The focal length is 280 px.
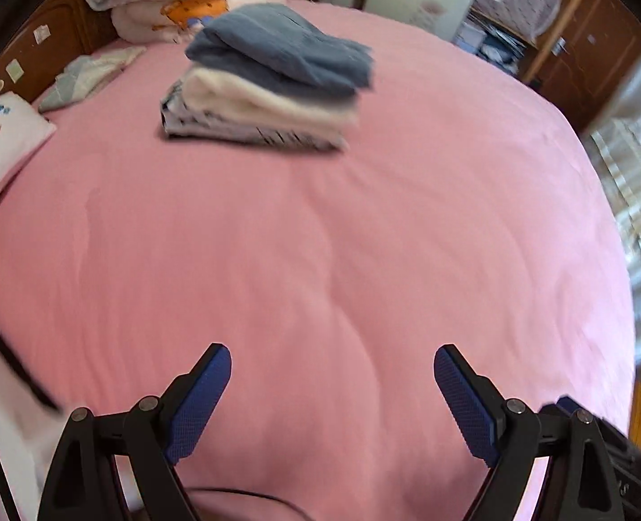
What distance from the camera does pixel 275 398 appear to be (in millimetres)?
229

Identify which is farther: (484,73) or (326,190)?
(484,73)

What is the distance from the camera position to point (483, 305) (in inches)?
11.91

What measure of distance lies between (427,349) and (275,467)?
0.198 meters

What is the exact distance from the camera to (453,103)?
52.2 cm

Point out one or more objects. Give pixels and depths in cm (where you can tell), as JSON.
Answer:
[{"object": "small grey-white cloth", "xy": [83, 77]}, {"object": "cabinet", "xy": [590, 58]}, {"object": "pink bed", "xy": [330, 260], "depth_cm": 30.1}]

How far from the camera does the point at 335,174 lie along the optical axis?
0.358 m

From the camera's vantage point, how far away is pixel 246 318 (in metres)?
0.259

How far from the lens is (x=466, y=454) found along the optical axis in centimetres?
21.8

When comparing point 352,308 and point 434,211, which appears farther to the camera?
point 434,211

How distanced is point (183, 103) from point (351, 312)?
0.341 metres

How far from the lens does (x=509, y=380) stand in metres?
0.263

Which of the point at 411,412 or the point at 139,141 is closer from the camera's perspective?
the point at 411,412

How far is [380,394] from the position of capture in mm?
243

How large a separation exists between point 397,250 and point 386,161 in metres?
0.149

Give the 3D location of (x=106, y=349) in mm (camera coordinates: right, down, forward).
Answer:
(-232, 92, 217)

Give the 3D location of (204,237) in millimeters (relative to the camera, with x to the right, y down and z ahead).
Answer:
(-132, -27, 292)

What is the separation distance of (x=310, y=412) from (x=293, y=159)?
1.027 ft
